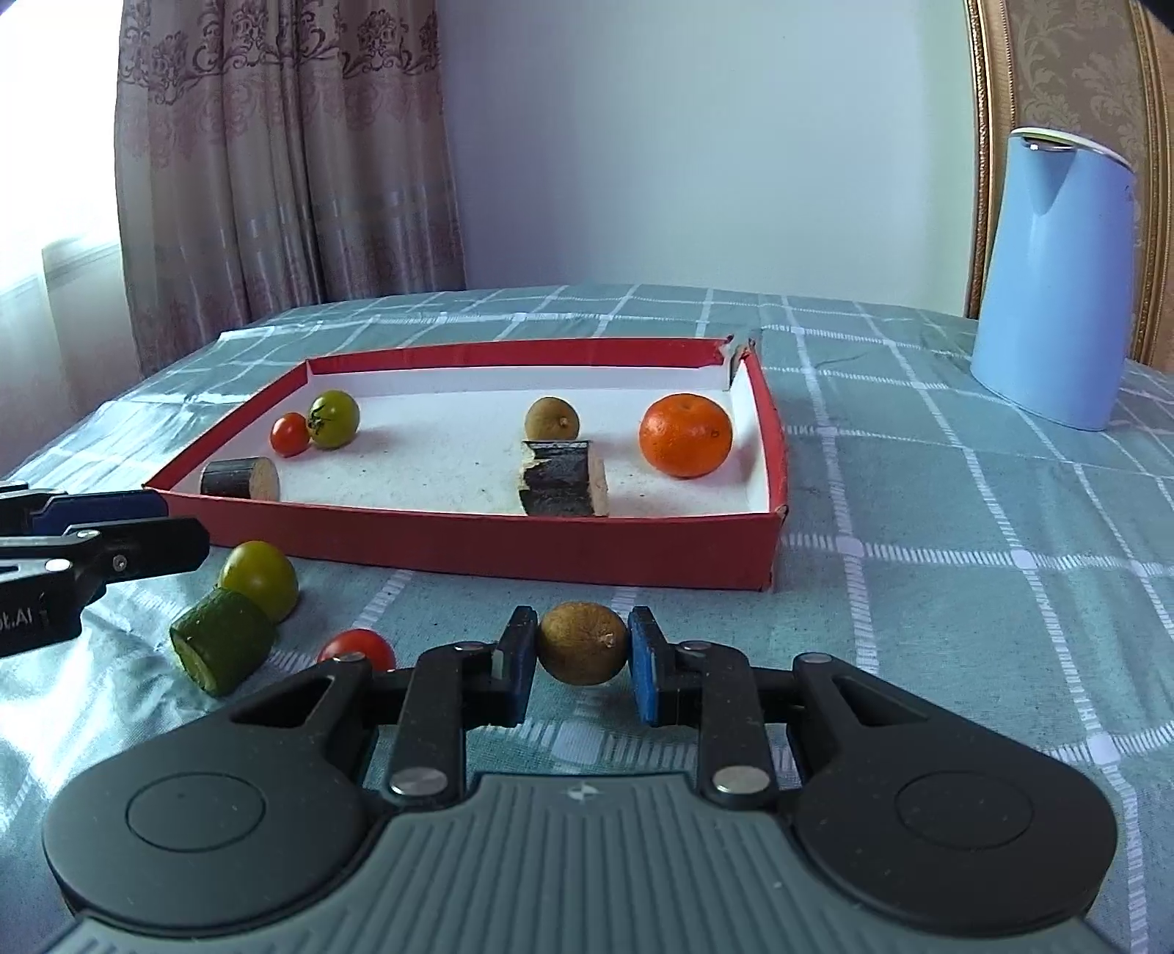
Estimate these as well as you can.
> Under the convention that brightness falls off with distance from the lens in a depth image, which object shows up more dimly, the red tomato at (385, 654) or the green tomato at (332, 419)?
the green tomato
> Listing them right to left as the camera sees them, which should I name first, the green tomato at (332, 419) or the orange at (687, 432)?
the orange
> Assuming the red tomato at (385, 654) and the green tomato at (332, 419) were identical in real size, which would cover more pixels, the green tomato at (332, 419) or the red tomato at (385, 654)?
the red tomato
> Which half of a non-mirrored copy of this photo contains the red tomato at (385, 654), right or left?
left
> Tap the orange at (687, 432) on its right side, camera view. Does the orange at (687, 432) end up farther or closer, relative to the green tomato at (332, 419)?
closer
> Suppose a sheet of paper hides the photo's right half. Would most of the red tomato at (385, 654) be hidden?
no
